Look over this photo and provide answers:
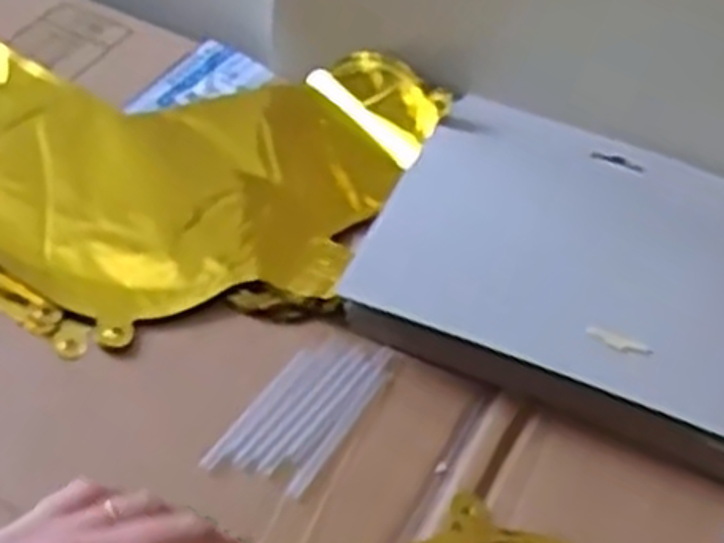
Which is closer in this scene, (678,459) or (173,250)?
(678,459)

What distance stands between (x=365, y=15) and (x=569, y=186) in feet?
0.595

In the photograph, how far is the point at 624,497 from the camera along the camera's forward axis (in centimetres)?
49.1

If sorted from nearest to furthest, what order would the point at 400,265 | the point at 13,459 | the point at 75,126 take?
the point at 13,459 → the point at 400,265 → the point at 75,126

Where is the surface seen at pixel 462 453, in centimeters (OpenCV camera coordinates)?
(4.4, 8.1, 49.6)

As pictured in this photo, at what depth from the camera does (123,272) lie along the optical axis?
0.540 metres

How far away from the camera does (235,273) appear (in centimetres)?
54.8

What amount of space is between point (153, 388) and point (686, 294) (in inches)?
9.94

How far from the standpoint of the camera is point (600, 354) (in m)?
0.509

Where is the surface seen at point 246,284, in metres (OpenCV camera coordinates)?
(-0.057, 0.007, 0.546)

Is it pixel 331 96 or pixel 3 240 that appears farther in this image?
pixel 331 96

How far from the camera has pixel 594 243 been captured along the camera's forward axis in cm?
55.3

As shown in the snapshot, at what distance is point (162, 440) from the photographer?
0.478 m

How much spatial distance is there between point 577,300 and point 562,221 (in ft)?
0.172

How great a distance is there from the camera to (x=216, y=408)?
0.495 metres

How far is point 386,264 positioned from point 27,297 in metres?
0.172

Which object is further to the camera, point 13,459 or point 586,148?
point 586,148

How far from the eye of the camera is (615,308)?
0.526 metres

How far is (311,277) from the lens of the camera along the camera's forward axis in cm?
55.0

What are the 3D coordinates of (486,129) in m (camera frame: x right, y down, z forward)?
(0.067, -0.077, 0.615)

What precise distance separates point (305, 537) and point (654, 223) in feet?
0.797

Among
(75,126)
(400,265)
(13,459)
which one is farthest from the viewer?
(75,126)

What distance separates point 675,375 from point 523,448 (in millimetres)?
74
